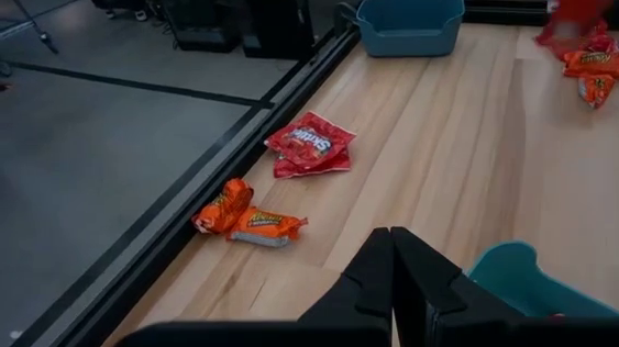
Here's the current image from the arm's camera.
Edge to edge, how wide is the orange pack seen at (x=216, y=219)? Use metres.
Answer:
Approximately 0.031 meters
how long is the orange pack seen at (x=216, y=219) actually, not in the image
Use metres.
Answer:
Approximately 0.058 meters
Is the orange pack seen at (x=216, y=219) nearer the camera than the red pack seen at (x=311, y=140), or is it the reverse?
Answer:
The orange pack
In this picture, how far from the camera is the candy seen at (x=595, y=82)? Use metres.
Answer:
Approximately 0.412 meters
